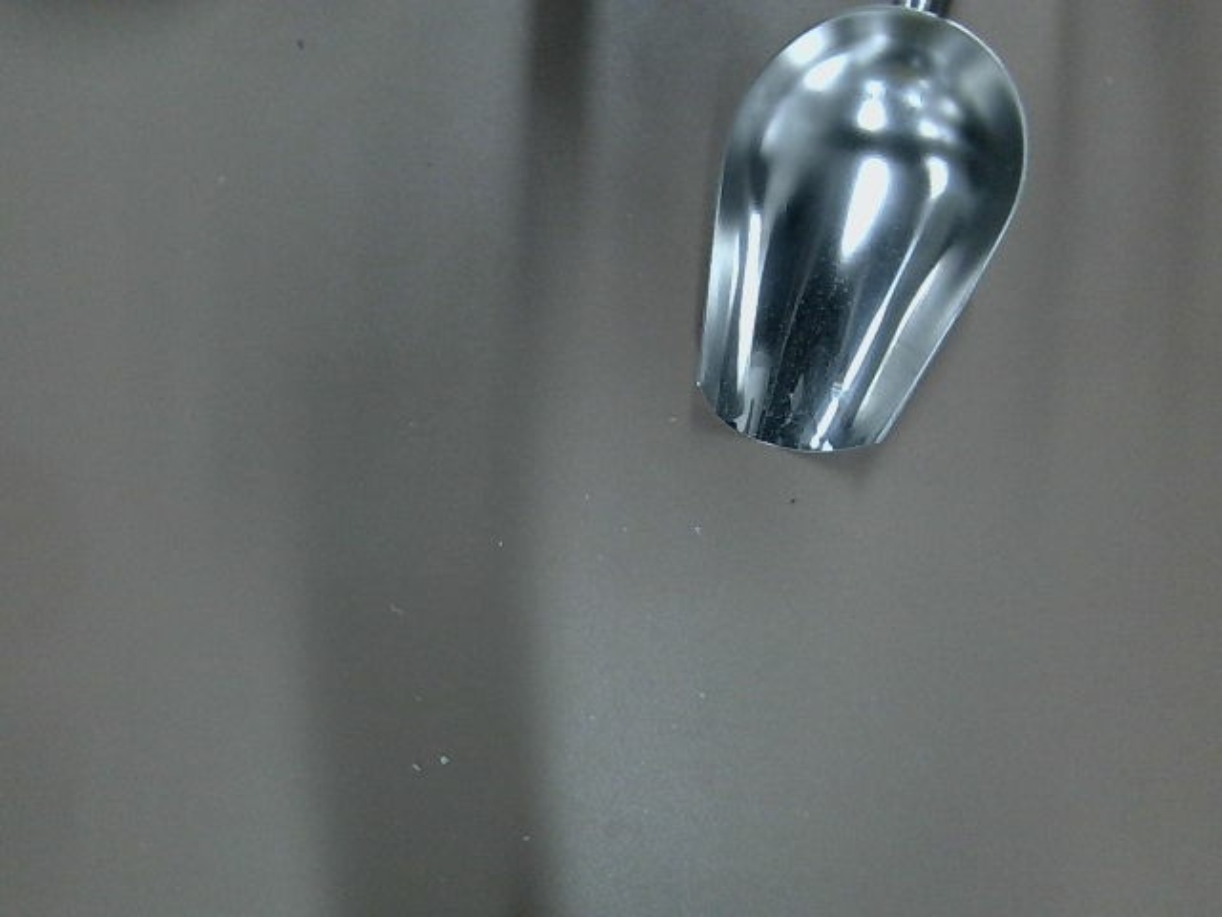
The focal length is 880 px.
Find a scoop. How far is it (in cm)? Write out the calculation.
Location: (875, 153)
Edge pixels: (718, 203), (995, 244)
Span in pixels = sqrt((995 - 718)**2 + (244 - 203)**2) = 280 px
Real span ~ 9.4 cm
Depth = focal length * real span / span in pixels = 880 * 9.4 / 280 = 29.5 cm
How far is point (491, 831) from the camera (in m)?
0.34
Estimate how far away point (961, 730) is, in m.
0.34
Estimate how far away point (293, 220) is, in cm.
33.3
